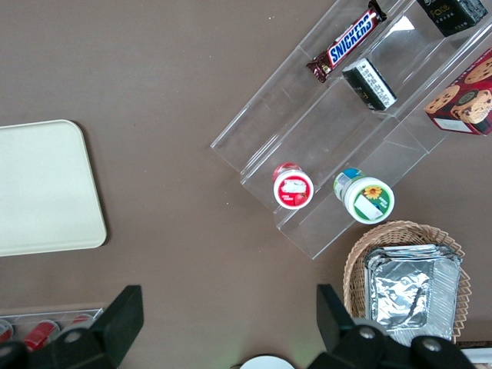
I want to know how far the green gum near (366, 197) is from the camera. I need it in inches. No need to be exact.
14
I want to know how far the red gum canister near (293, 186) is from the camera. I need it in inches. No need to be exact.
16
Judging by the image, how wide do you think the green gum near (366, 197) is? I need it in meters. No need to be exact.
0.05
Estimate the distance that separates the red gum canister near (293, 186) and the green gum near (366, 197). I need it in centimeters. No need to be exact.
10
